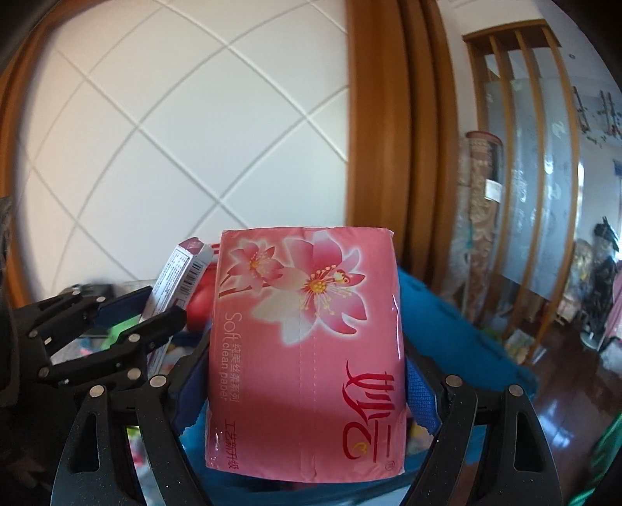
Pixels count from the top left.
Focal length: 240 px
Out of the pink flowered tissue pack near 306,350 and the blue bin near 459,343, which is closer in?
That's the pink flowered tissue pack.

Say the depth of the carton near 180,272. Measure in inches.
5.6 inches.

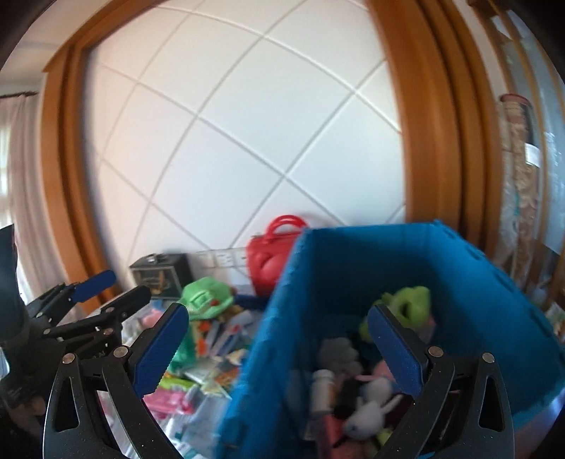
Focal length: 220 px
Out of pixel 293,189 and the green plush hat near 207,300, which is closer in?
That's the green plush hat near 207,300.

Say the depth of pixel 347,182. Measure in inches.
29.0 inches.

